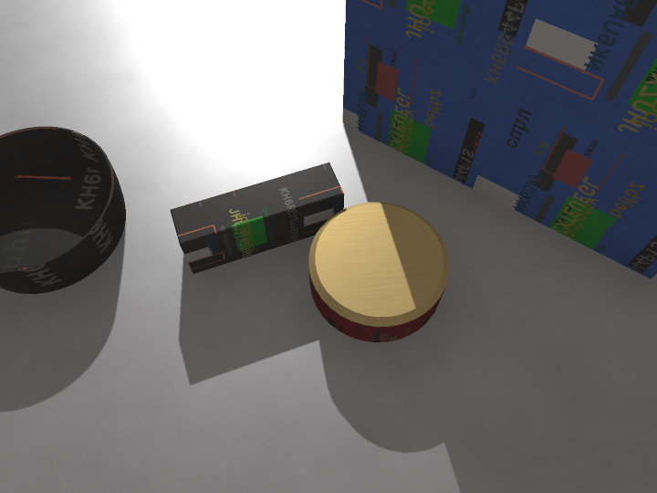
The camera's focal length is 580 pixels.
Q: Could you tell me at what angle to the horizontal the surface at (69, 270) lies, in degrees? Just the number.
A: 85
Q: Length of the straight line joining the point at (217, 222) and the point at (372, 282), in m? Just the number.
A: 0.101
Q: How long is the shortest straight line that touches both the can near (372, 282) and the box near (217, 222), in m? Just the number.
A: 0.005
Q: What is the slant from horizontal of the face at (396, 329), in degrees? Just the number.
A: 89
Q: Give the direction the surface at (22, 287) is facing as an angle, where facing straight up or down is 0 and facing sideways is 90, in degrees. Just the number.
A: 83
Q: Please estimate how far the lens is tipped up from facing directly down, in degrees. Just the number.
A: 29
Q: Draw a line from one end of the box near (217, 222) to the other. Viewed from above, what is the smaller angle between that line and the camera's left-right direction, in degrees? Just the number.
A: 20
